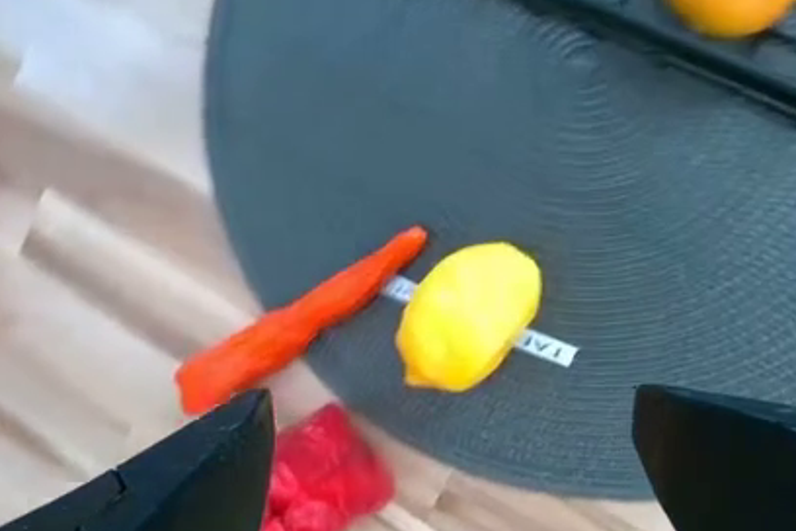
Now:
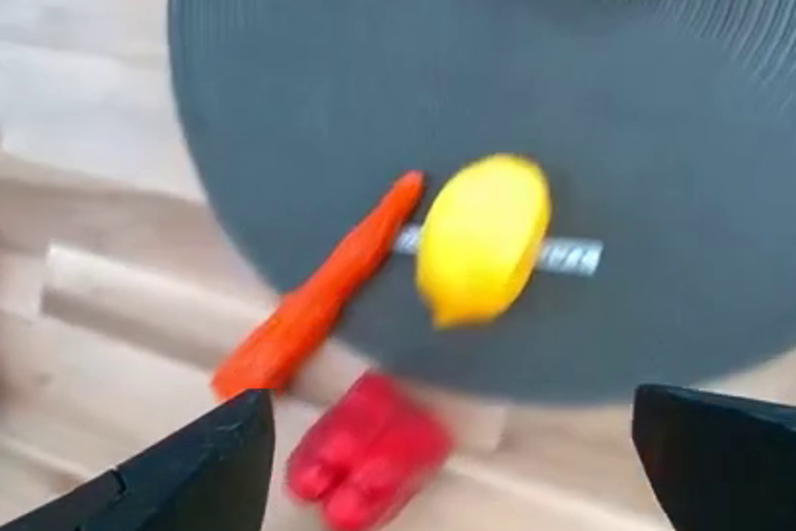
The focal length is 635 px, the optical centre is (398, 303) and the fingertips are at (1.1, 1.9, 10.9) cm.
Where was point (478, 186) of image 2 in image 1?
[477, 270]
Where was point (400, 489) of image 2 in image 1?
[336, 522]
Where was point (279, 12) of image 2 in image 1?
[326, 34]
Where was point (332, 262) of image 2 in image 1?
[321, 292]
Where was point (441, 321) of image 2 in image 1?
[414, 377]
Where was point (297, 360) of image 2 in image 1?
[265, 374]
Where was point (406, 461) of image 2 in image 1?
[347, 498]
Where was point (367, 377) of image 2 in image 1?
[329, 408]
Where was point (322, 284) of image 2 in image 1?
[306, 310]
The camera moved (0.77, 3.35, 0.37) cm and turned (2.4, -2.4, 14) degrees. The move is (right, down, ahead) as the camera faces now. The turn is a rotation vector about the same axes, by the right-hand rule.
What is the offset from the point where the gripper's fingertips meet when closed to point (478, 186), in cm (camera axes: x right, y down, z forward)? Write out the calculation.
Match in image 1: (477, 270)
Lens distortion: small
Corrected for the turn = (477, 270) rotated by (-2.4, 2.4, -14) degrees = (497, 275)
Disparity in y = 275 - 186 = 89 px
Pixels from centre = 275 - 303 = -28 px
Depth = (focal length * move down - pixels from centre * move ahead) / disparity = (635 * 3.35 - (-28) * 0.37) / 89 = (2127.25 - (-10.36)) / 89 = 2137.61 / 89 = 24.0 cm
Right of the camera = (x - centre x) * depth / focal length = (478 - 398) * 24.0 / 635 = 3.0 cm
Down from the camera = (y - centre y) * depth / focal length = (186 - 303) * 24.0 / 635 = -4.4 cm
From the fingertips = (right, down, depth) - fingertips = (3.0, -4.4, 24.0) - (1.1, 1.9, 10.9) = (1.9, -6.3, 13.1) cm
Between the fingers? no
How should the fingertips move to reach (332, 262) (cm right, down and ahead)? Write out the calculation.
Match in image 1: (321, 292)
Lens distortion: small
Corrected for the turn = (321, 292) rotated by (-2.4, 2.4, -14) degrees = (350, 334)
Disparity in y = 334 - 262 = 72 px
Pixels from centre = 334 - 303 = 31 px
Depth = (focal length * move down - pixels from centre * move ahead) / disparity = (635 * 3.35 - 31 * 0.37) / 72 = (2127.25 - 11.47) / 72 = 2115.78 / 72 = 29.4 cm
Right of the camera = (x - centre x) * depth / focal length = (332 - 398) * 29.4 / 635 = -3.1 cm
Down from the camera = (y - centre y) * depth / focal length = (262 - 303) * 29.4 / 635 = -1.9 cm
From the fingertips = (right, down, depth) - fingertips = (-3.1, -1.9, 29.4) - (1.1, 1.9, 10.9) = (-4.2, -3.8, 18.5) cm
Between the fingers? no
